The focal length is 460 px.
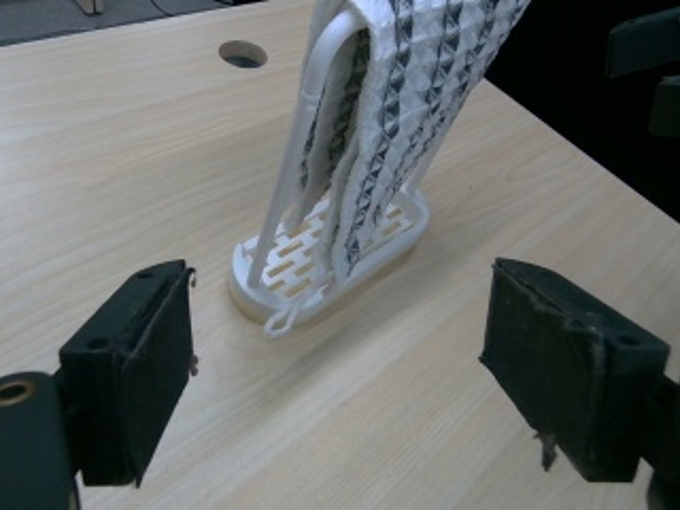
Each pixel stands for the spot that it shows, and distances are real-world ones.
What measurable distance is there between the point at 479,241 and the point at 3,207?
0.353 m

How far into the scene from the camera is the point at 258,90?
43.3cm

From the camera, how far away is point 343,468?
253 millimetres

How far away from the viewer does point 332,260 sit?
0.226 metres

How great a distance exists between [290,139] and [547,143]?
16.44 inches

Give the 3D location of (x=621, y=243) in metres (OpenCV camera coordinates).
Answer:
(0.258, -0.011, 0.443)

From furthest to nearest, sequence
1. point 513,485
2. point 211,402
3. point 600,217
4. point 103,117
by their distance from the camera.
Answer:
point 600,217 > point 103,117 > point 513,485 > point 211,402

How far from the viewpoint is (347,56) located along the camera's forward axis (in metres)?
0.175

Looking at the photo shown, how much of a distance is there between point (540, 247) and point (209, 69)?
34.3 cm

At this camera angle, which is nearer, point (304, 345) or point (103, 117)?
point (304, 345)

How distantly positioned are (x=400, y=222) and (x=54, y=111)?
28.6cm

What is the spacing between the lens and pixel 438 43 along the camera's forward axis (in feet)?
0.610

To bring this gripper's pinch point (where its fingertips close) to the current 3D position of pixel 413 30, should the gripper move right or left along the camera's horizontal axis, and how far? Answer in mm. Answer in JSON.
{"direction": "right", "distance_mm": 26}

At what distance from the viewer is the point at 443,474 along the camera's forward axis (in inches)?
10.52

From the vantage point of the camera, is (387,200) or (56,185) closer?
(387,200)

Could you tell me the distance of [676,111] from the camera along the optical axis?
19.5cm

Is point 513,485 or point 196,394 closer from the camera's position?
point 196,394

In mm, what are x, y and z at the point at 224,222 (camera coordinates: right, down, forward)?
(-84, -24, 329)

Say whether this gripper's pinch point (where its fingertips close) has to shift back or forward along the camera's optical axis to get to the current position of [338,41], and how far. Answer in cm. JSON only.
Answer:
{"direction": "forward", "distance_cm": 3.8}

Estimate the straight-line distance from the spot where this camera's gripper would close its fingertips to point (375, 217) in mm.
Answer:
138

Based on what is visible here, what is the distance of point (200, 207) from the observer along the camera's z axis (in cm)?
33.1

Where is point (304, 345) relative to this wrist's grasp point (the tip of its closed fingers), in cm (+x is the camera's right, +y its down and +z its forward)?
(-2.3, 4.9, 17.6)

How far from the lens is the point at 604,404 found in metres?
0.070

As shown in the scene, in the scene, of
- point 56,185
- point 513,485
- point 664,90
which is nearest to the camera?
point 664,90

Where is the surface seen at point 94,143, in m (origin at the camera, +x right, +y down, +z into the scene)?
(-0.188, -0.086, 0.338)

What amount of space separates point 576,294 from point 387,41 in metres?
0.111

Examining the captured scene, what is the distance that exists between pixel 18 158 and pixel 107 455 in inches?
13.02
